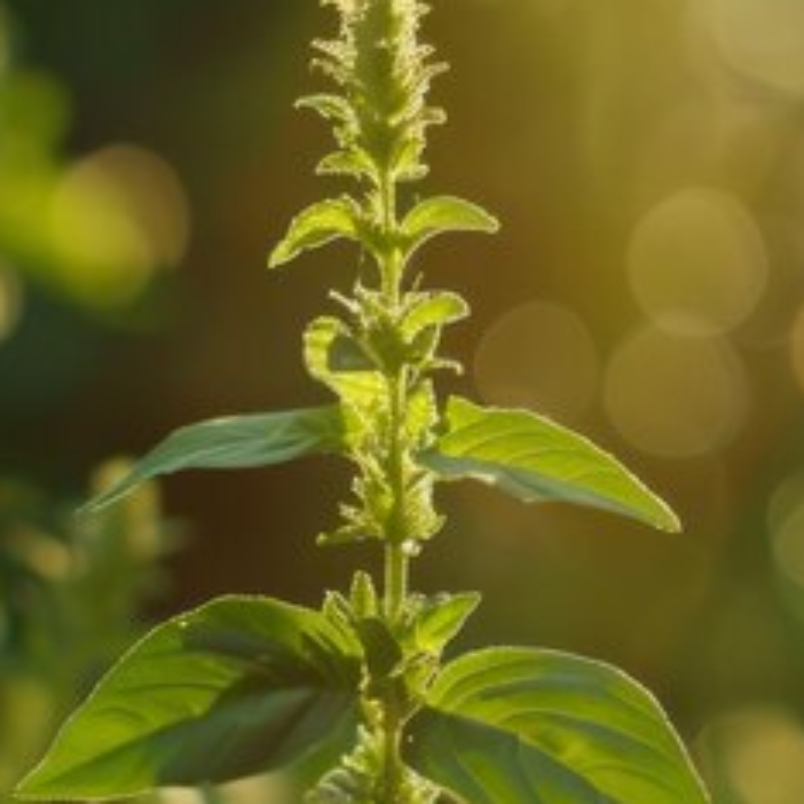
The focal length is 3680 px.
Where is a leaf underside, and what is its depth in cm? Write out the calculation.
Location: (204, 702)
Edge pixels: (18, 785), (352, 644)
Size in pixels = sqrt((352 - 18)^2 + (785 - 644)^2) = 363 px
Real size ≈ 4.5 cm
Distance = focal length * real size / size in pixels = 3680 * 4.5 / 363 = 45.6 cm
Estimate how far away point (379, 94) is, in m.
0.459
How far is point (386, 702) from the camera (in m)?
0.471
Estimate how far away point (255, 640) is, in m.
0.463
